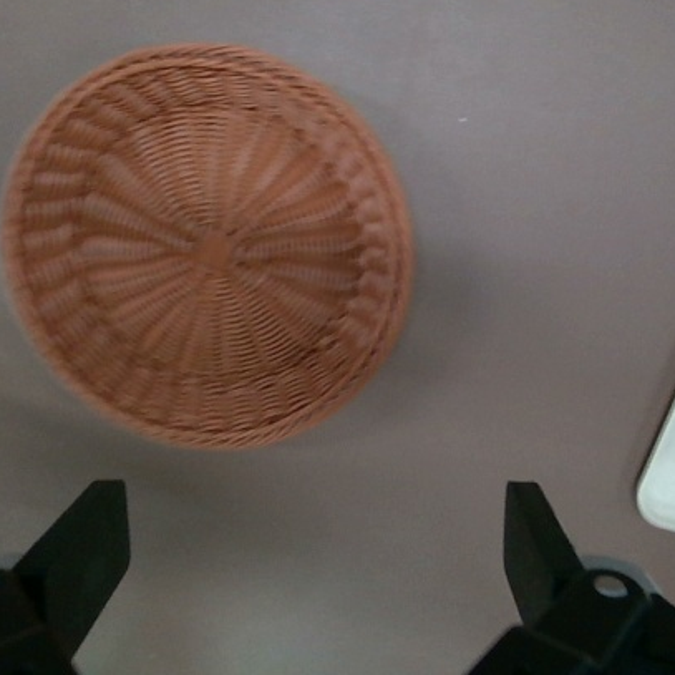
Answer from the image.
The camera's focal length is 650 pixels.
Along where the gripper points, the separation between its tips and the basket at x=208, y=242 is 341mm.
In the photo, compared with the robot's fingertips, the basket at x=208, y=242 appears higher.
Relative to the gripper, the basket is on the left.
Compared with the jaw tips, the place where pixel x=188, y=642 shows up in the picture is lower.
